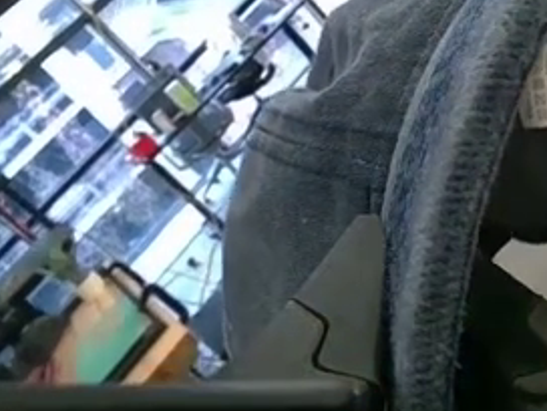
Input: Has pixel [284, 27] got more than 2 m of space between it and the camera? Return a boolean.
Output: True
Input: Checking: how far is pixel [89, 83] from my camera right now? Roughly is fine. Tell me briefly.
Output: Roughly 4.1 m.
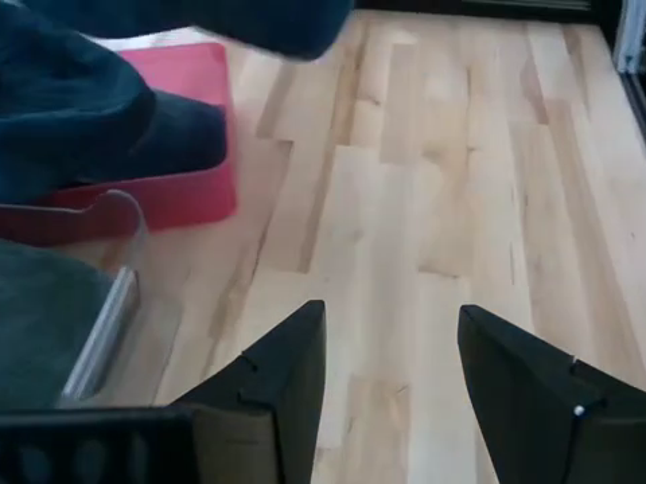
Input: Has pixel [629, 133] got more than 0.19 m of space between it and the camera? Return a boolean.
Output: True
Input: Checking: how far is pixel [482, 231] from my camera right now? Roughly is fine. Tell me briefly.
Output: Roughly 0.4 m.
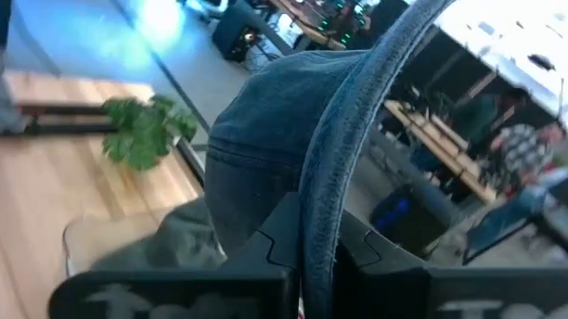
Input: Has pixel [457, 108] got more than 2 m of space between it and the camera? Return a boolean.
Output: True
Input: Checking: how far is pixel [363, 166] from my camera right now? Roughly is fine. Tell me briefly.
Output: Roughly 3.3 m.
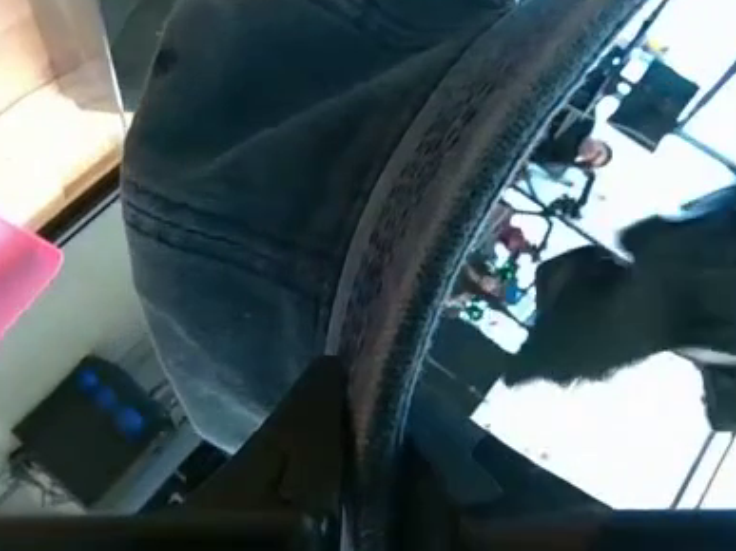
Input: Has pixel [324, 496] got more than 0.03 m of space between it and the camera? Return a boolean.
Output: True
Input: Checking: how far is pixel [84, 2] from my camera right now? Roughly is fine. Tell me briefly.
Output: Roughly 0.3 m.
